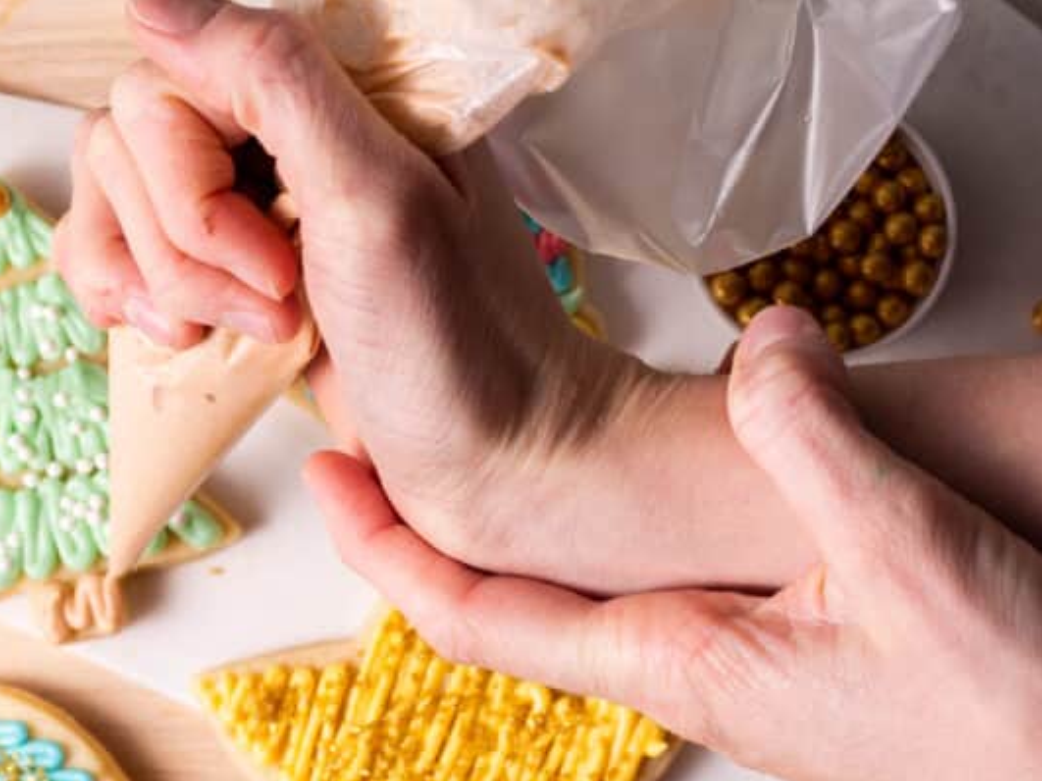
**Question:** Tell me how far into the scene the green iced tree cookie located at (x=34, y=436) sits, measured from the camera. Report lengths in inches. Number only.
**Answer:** 23.7

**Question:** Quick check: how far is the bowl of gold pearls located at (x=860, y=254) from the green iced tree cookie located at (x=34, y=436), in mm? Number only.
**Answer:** 169

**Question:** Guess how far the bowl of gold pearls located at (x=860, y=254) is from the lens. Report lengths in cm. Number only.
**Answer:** 59.1

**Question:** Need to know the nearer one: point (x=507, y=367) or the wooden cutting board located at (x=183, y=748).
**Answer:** point (x=507, y=367)

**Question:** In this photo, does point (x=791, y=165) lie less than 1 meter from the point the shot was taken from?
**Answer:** Yes.

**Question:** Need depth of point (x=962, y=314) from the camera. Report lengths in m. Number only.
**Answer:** 0.606

